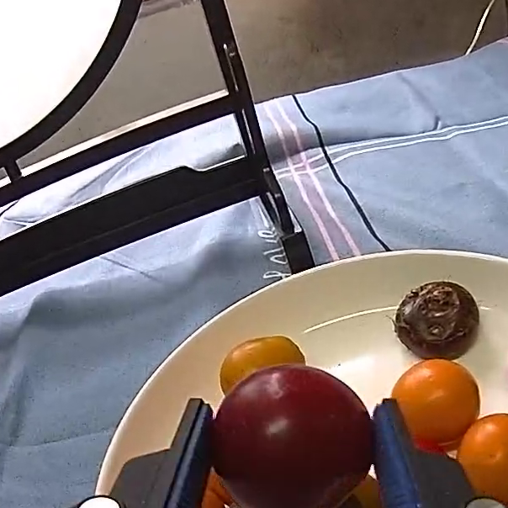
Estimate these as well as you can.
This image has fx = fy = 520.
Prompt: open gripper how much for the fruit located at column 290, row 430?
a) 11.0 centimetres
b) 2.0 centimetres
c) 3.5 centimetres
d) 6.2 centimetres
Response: c)

